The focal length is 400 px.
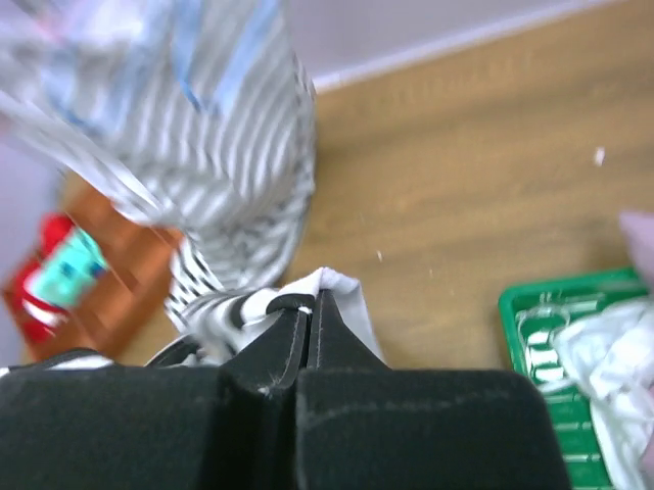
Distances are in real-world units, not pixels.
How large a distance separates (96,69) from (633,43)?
572 mm

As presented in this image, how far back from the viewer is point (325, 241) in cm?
52.6

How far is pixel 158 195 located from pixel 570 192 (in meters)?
0.421

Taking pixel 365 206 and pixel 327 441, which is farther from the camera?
pixel 365 206

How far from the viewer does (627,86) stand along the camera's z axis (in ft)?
1.496

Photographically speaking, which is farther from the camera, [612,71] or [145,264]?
[145,264]

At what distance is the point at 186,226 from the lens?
0.355 meters

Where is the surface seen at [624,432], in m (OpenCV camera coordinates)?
(0.248, 0.156, 0.333)

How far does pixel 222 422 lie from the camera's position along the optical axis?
0.129 feet

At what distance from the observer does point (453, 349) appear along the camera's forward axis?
42.5cm

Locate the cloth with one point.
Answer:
(325,283)

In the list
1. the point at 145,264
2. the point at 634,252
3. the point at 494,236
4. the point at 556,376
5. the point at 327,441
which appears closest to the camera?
the point at 327,441

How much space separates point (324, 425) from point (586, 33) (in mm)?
635

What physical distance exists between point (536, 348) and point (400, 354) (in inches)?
5.41

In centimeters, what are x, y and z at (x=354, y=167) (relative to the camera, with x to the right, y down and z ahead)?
(3.3, -10.9, 55.0)

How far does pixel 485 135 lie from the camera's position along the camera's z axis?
0.498 metres

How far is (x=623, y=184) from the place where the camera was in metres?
0.422

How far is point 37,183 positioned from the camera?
0.790 m
